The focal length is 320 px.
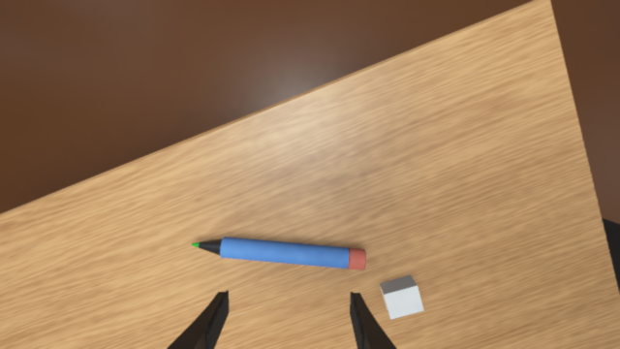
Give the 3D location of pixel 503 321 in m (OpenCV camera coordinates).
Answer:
(0.164, 0.124, 0.269)

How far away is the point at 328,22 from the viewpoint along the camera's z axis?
849 millimetres

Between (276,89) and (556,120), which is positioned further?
(276,89)

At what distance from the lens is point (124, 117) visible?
2.936ft

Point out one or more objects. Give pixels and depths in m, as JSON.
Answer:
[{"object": "marker", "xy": [286, 252], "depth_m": 0.242}, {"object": "block", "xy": [401, 297], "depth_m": 0.247}]

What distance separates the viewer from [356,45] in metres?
0.859

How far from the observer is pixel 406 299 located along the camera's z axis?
247mm

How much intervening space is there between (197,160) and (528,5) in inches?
10.47

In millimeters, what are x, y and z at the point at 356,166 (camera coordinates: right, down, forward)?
(36, -6, 246)

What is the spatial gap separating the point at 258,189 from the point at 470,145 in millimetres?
167

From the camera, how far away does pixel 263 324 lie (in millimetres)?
270

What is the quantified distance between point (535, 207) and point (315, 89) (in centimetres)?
19.6

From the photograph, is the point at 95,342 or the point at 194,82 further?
the point at 194,82

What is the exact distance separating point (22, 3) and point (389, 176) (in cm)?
111.4

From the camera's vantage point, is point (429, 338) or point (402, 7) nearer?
point (429, 338)

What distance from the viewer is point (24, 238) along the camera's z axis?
0.843 ft

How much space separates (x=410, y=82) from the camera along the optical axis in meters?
0.235

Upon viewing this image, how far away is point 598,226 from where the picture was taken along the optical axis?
0.254 metres
